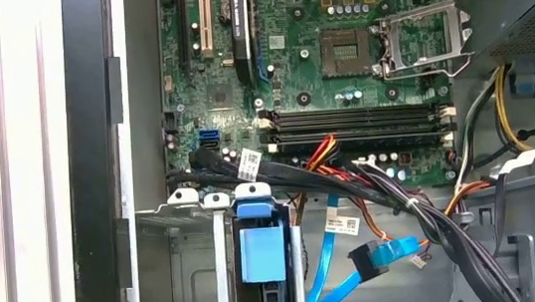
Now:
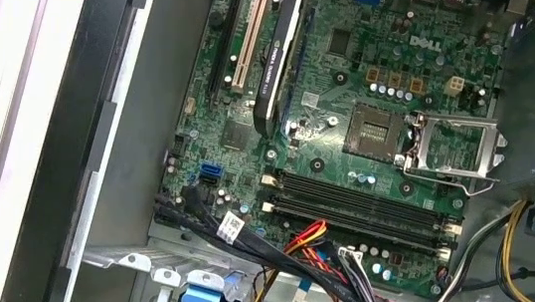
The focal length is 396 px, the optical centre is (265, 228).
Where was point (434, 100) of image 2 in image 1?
[389, 5]
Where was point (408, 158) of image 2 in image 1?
[384, 65]
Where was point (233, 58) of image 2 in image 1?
[194, 26]
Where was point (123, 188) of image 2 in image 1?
[140, 160]
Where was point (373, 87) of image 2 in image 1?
[331, 10]
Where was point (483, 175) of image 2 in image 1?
[458, 53]
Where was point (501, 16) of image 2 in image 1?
out of view
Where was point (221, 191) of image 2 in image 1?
[224, 150]
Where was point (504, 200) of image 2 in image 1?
[483, 75]
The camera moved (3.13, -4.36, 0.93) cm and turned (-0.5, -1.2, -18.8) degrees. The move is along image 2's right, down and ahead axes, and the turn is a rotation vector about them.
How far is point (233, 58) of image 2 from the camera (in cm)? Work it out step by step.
In image 1: (194, 26)
Lens distortion: small
Corrected for the turn = (194, 26) rotated by (0.5, 1.2, 18.8) degrees = (272, 11)
Parallax in y = 11 − 58 = -47 px
Pixels from centre = 11 − 228 = -217 px
Depth = (focal length × move down − pixels from centre × move ahead) ÷ parallax = (396 × (-4.36) − (-217) × 0.93) ÷ (-47) = (-1726.56 − (-201.81)) ÷ (-47) = -1524.75 ÷ (-47) = 32.4 cm
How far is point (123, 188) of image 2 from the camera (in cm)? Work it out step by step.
In image 1: (140, 160)
Lens distortion: small
Corrected for the turn = (140, 160) rotated by (0.5, 1.2, 18.8) degrees = (178, 122)
Parallax in y = 122 − 188 = -66 px
Pixels from centre = 122 − 228 = -106 px
Depth = (focal length × move down − pixels from centre × move ahead) ÷ parallax = (396 × (-4.36) − (-106) × 0.93) ÷ (-66) = (-1726.56 − (-98.58)) ÷ (-66) = -1627.98 ÷ (-66) = 24.7 cm
